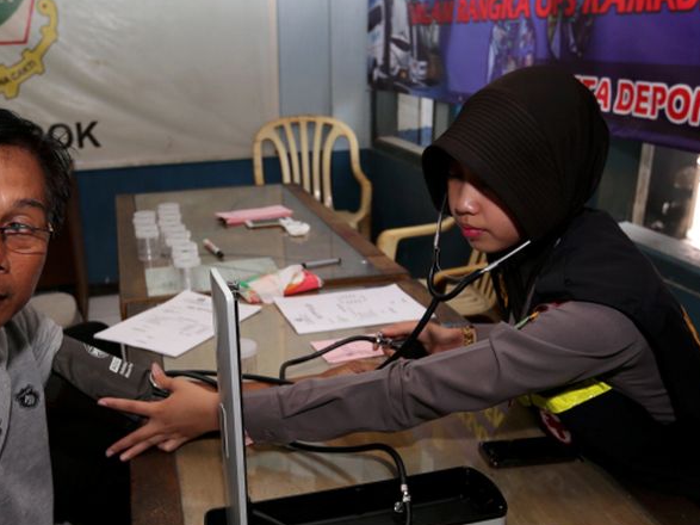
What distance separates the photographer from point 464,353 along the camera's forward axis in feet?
3.45

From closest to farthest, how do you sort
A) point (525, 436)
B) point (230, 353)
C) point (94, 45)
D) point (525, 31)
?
point (230, 353) → point (525, 436) → point (525, 31) → point (94, 45)

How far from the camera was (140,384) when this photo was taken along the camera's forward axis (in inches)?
49.8

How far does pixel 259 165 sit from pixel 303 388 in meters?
2.95

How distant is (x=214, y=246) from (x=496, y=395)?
1.43 meters

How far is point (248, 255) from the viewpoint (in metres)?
2.21

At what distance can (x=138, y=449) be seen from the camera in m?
1.08

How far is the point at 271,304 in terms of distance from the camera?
1.75m

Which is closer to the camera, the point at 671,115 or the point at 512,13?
the point at 671,115

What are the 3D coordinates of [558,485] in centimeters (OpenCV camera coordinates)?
(29, 31, 104)

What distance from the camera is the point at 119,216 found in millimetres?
2686

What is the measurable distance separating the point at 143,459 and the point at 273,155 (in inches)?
133

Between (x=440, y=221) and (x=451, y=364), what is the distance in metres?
0.40

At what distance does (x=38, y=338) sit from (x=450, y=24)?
2.53 m

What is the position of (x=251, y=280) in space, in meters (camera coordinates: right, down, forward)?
(-0.26, 0.05, 1.89)

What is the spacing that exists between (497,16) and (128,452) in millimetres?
2336

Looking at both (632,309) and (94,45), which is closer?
(632,309)

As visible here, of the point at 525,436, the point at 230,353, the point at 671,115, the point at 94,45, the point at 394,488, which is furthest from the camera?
the point at 94,45

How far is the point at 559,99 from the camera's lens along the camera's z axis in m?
1.12

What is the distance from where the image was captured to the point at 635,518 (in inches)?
38.3

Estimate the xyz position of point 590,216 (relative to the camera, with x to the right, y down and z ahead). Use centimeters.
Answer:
(36, -7, 119)

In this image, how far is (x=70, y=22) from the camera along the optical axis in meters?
3.79

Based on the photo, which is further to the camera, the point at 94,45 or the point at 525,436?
the point at 94,45
